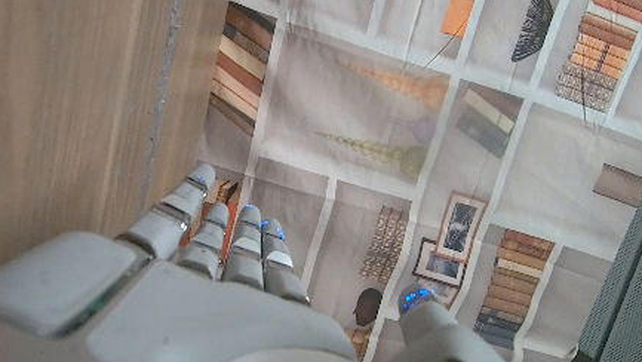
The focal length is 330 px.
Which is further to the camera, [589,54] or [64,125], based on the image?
[589,54]

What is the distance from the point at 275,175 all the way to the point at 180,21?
12.20 inches

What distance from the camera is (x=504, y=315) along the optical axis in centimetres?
71.3

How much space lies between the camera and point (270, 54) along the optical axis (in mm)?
562

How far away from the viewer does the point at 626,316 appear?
1354 millimetres

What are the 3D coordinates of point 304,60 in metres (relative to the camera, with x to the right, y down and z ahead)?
(-0.032, -0.187, 0.575)

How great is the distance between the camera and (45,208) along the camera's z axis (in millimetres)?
150

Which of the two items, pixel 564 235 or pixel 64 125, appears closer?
pixel 64 125

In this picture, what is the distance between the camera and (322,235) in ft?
2.023

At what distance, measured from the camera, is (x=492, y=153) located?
0.657m

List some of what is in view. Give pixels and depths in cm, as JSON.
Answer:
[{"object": "printed backdrop", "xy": [463, 104], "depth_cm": 63.4}]

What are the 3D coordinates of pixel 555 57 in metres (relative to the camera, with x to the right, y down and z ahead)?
(0.395, -0.194, 0.650)

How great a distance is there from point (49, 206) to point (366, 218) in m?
0.528

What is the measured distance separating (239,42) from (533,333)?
2.543 feet

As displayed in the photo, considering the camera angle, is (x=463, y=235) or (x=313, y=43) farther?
(x=463, y=235)

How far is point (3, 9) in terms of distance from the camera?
0.348 ft

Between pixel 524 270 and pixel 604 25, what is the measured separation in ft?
1.366

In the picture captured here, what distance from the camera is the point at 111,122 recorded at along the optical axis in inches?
8.09
